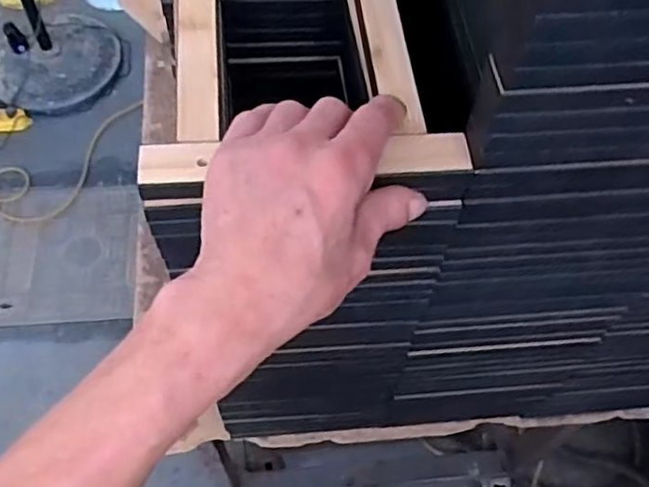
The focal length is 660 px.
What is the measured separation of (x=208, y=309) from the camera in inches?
11.40

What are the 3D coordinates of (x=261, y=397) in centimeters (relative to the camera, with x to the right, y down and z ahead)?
(-6.6, 16.0, 67.3)

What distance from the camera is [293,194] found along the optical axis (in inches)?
11.71

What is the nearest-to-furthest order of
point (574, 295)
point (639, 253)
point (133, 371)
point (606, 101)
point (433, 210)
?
point (133, 371) < point (606, 101) < point (433, 210) < point (639, 253) < point (574, 295)

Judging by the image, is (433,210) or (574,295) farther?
(574,295)

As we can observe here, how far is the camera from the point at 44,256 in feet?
6.000

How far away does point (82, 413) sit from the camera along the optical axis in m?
0.287

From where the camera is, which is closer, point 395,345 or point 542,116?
point 542,116

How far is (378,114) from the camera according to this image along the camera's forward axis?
12.92 inches

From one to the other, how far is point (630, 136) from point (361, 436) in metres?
0.560

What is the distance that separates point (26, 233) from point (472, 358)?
5.236 ft

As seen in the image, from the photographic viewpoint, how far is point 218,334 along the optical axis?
0.286m

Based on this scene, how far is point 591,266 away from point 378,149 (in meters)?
0.239

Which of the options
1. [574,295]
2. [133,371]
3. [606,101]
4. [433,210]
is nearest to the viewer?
[133,371]

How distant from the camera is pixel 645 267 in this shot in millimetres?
490

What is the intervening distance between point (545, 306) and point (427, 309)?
0.359ft

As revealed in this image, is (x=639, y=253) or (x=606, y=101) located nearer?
(x=606, y=101)

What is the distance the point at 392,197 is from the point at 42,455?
210 millimetres

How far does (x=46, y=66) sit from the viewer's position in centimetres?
213.9

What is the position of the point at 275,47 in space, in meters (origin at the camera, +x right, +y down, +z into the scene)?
(-0.040, -0.157, 0.542)

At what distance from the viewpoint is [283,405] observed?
69.8 centimetres

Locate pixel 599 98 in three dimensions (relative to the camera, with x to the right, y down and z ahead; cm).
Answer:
(12.9, -6.8, 31.9)

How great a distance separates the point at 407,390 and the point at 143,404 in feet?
1.357
